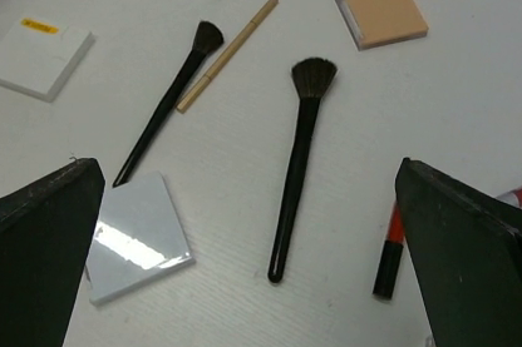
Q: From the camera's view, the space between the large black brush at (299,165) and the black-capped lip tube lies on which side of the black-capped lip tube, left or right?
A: Left.
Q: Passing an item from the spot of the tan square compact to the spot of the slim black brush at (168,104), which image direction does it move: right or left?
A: Left.
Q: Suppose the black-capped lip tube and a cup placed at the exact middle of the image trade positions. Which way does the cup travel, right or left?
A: Right.
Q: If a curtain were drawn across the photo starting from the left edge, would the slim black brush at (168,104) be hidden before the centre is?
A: Yes.
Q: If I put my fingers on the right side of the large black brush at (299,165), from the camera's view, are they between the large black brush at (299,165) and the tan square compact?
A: Yes.
